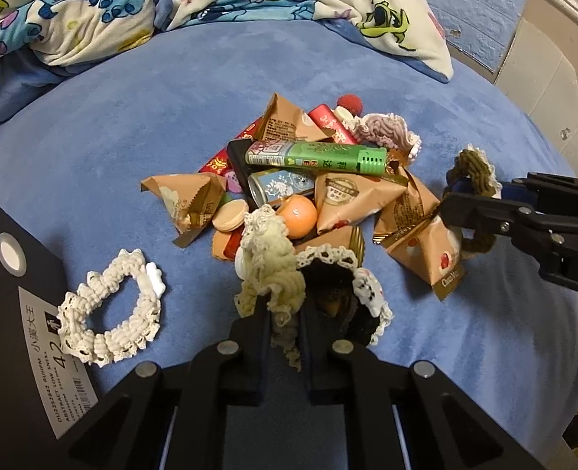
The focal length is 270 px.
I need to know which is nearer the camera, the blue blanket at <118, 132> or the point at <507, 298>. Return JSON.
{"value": "point at <507, 298>"}
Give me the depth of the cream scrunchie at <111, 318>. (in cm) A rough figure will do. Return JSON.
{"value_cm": 13}
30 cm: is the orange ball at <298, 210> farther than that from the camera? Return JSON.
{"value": false}
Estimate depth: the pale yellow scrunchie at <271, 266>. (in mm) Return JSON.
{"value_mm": 107}
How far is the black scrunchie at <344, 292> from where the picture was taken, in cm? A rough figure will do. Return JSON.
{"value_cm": 12}
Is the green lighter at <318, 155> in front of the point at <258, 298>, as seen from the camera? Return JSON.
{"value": false}
